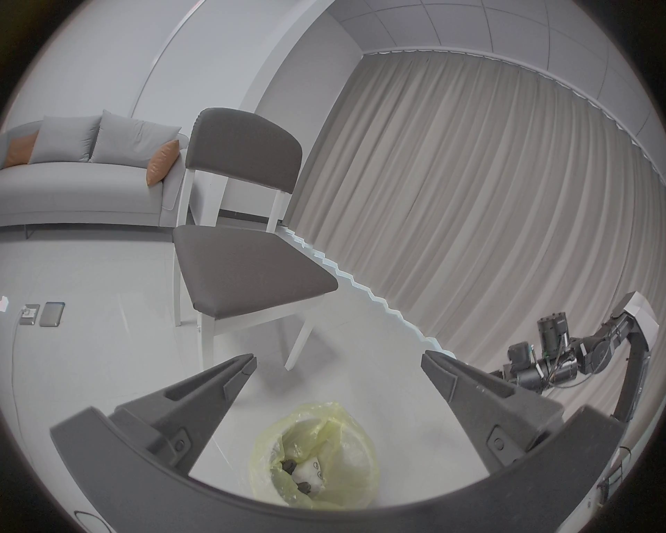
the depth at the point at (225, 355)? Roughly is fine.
0.58 meters
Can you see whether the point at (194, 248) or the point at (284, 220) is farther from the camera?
the point at (284, 220)
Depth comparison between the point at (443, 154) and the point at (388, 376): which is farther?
the point at (443, 154)
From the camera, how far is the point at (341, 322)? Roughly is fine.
1.11 meters
